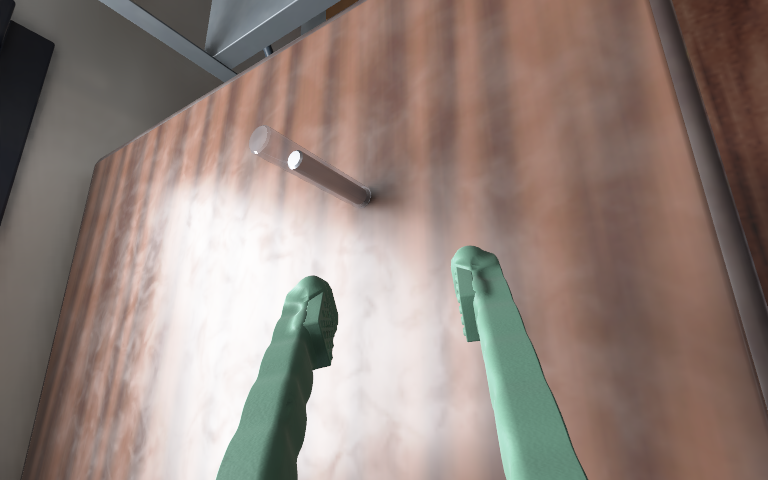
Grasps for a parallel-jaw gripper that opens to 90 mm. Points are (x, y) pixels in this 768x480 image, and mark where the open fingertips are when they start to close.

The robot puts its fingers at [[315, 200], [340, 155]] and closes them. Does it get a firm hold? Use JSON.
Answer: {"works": true}

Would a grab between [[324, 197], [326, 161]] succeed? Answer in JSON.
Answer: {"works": true}

